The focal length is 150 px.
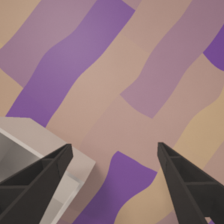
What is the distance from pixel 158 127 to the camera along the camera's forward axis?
18.9 centimetres

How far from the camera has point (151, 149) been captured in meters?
0.188

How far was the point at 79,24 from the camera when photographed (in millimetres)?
202

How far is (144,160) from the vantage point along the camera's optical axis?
0.187 metres

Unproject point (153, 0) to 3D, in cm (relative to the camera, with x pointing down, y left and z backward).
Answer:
(-13.8, -5.4, -20.0)

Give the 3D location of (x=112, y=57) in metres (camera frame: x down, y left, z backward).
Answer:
(-0.066, -0.002, -0.198)

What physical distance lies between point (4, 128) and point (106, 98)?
10.5 cm

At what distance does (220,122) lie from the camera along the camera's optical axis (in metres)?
0.186

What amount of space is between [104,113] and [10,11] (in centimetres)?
16.0

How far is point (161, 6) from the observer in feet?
0.655

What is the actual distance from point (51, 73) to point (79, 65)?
35 mm

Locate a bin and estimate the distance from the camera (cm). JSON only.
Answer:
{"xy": [8, 157], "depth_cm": 19.1}

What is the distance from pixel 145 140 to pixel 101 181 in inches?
3.00

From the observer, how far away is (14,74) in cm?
20.1

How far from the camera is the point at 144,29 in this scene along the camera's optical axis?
0.651ft
